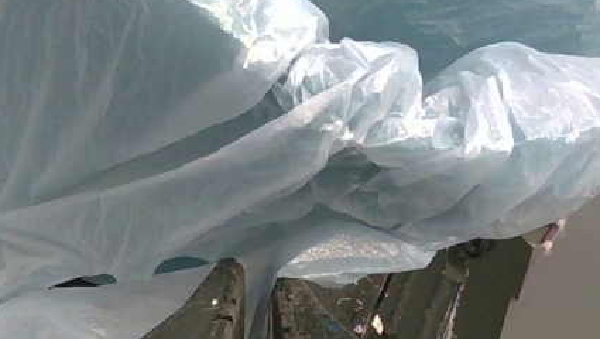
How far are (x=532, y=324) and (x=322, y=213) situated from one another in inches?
18.86

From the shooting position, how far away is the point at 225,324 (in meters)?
0.100

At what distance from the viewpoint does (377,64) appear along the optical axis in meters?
0.117

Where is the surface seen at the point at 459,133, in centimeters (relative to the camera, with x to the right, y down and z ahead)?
(3.2, -0.7, 12.6)

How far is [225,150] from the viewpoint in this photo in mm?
121

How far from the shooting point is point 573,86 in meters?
0.144

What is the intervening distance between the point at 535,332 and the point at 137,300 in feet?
1.564

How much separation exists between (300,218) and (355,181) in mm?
16

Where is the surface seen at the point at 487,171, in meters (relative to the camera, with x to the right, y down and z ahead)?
(0.039, 0.001, 0.128)

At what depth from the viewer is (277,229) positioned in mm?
140

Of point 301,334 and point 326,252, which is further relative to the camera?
point 326,252

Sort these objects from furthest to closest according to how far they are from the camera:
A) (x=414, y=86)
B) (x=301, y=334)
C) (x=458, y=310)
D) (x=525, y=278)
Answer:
(x=525, y=278) → (x=458, y=310) → (x=414, y=86) → (x=301, y=334)

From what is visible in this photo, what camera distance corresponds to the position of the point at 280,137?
0.372ft

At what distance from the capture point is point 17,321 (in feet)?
0.623

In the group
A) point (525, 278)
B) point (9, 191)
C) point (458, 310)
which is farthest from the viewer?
point (525, 278)

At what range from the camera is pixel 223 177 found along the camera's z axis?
12.4 cm

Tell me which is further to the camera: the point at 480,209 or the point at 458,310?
the point at 458,310

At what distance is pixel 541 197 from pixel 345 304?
321 mm

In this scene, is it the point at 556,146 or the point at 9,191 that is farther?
the point at 9,191

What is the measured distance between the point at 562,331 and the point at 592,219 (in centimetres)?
15.1

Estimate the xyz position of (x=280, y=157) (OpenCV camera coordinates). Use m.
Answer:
(-0.004, -0.002, 0.116)

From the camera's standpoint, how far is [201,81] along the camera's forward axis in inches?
4.56
